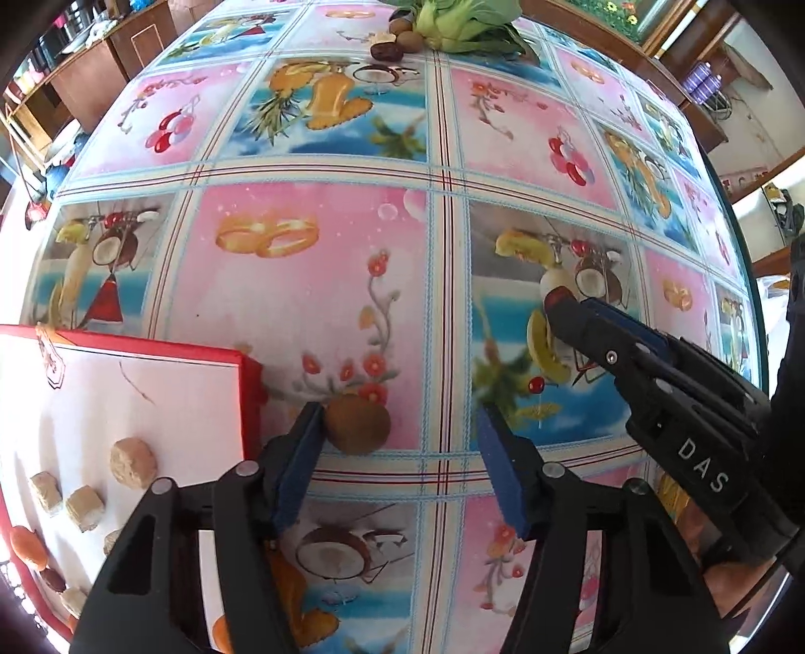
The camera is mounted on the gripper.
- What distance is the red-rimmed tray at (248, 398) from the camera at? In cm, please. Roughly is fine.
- 10 centimeters
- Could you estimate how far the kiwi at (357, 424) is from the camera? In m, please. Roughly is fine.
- 0.11 meters
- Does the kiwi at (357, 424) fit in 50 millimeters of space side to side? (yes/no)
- Yes
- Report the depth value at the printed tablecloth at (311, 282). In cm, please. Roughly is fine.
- 13 centimeters
